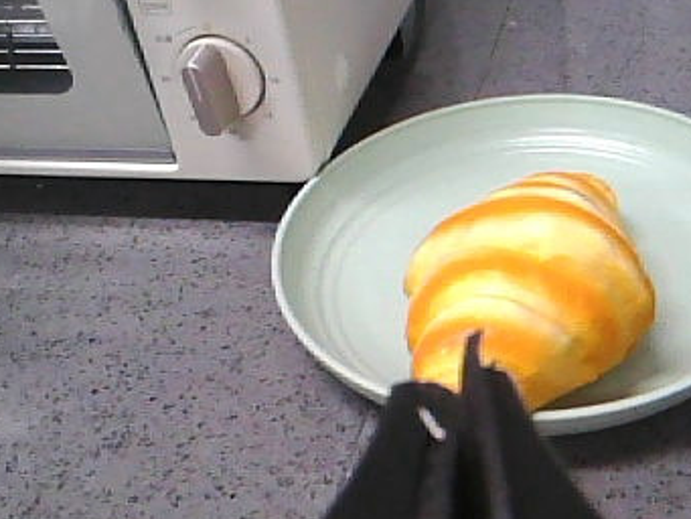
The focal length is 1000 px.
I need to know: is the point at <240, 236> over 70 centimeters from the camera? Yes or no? no
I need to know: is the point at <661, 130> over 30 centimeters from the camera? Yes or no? yes
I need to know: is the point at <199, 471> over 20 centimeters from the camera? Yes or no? yes
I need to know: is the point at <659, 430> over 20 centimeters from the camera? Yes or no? yes
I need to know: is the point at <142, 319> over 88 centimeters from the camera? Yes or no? no
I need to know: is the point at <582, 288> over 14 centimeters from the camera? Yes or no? yes
